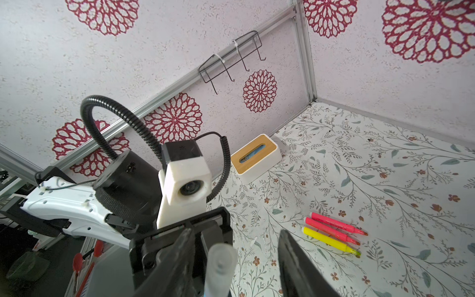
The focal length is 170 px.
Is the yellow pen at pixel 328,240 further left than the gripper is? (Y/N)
N

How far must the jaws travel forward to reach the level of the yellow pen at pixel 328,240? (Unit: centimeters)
18.8 cm

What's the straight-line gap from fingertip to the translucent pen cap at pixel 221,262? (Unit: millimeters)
13 mm

